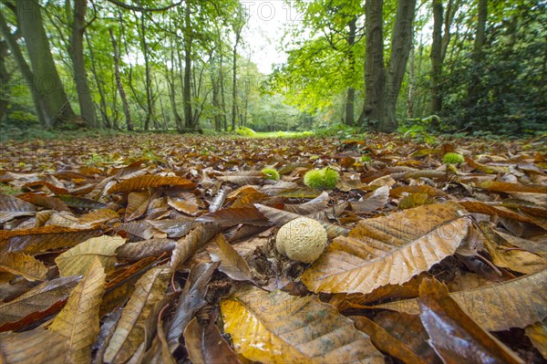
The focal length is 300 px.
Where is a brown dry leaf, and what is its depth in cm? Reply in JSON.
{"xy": [389, 249], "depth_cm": 27.1}
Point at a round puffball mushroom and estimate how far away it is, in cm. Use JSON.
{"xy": [302, 240], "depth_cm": 26.7}
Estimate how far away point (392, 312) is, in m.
0.249
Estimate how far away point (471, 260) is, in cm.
27.0
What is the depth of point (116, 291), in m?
0.264
